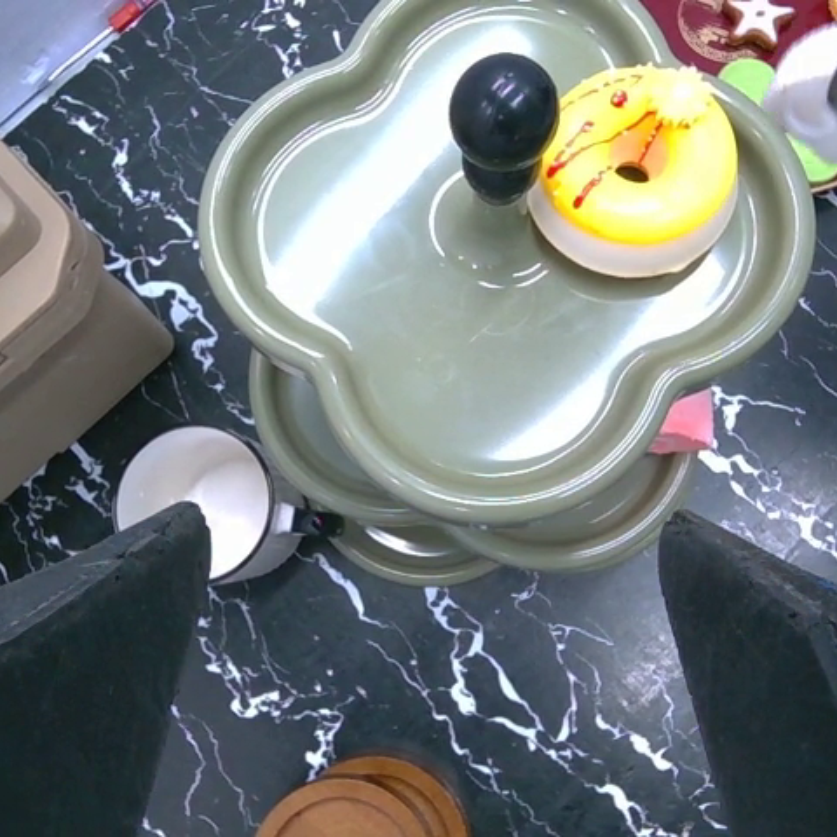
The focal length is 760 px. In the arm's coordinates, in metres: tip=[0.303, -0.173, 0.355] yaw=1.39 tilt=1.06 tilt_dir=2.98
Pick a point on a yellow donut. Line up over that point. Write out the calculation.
Yellow donut: at (639, 164)
Going straight down, the gripper lands at: (443, 533)
Error right in the picture ≈ 0.062 m
Error up in the picture ≈ 0.115 m
Picture right, in the arm's axes = (cos(yaw), sin(yaw)) = (cos(1.39), sin(1.39)) = (0.180, 0.984)
Picture up, in the arm's axes = (-sin(yaw), cos(yaw)) = (-0.984, 0.180)
Move = error right × picture right + error up × picture up = 0.062 × (0.180, 0.984) + 0.115 × (-0.984, 0.180) = (-0.102, 0.082) m
New position = tip + move = (0.303, -0.173) + (-0.102, 0.082) = (0.201, -0.091) m
Length of the move = √((-0.102)² + 0.082²) = 0.131 m
Lined up already (within 0.02 m)? 0.131 ≥ 0.02, so no
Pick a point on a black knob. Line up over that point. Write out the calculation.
Black knob: at (504, 96)
Going straight down, the gripper lands at: (443, 533)
Error right in the picture ≈ 0.017 m
Error up in the picture ≈ 0.105 m
Picture right, in the arm's axes = (cos(yaw), sin(yaw)) = (cos(1.39), sin(1.39)) = (0.180, 0.984)
Picture up, in the arm's axes = (-sin(yaw), cos(yaw)) = (-0.984, 0.180)
Move = error right × picture right + error up × picture up = 0.017 × (0.180, 0.984) + 0.105 × (-0.984, 0.180) = (-0.100, 0.036) m
New position = tip + move = (0.303, -0.173) + (-0.100, 0.036) = (0.203, -0.137) m
Length of the move = √((-0.100)² + 0.036²) = 0.106 m
Lined up already (within 0.02 m)? 0.106 ≥ 0.02, so no
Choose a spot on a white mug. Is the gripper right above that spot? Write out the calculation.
White mug: at (197, 466)
Going straight down, the gripper lands at: (443, 533)
Error right in the picture ≈ -0.136 m
Error up in the picture ≈ 0.042 m
Picture right, in the arm's axes = (cos(yaw), sin(yaw)) = (cos(1.39), sin(1.39)) = (0.180, 0.984)
Picture up, in the arm's axes = (-sin(yaw), cos(yaw)) = (-0.984, 0.180)
Move = error right × picture right + error up × picture up = -0.136 × (0.180, 0.984) + 0.042 × (-0.984, 0.180) = (-0.066, -0.126) m
New position = tip + move = (0.303, -0.173) + (-0.066, -0.126) = (0.237, -0.299) m
Length of the move = √((-0.066)² + (-0.126)²) = 0.142 m
Lined up (within 0.02 m)? 0.142 ≥ 0.02, so no
